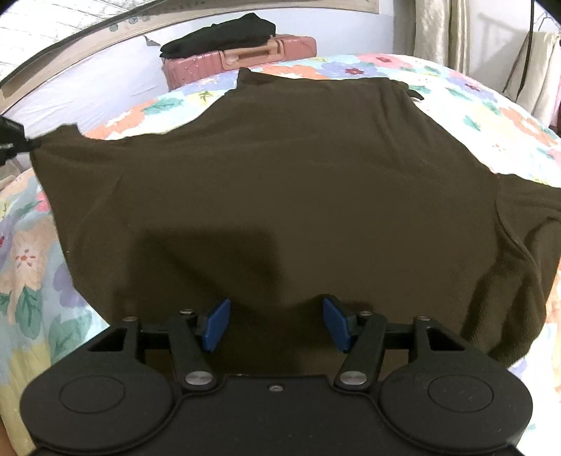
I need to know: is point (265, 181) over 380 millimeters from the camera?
no
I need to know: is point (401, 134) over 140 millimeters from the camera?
yes
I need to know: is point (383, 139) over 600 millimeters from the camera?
no
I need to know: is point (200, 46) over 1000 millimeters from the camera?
no
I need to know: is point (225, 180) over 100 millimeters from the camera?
yes
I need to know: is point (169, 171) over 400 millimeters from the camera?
no
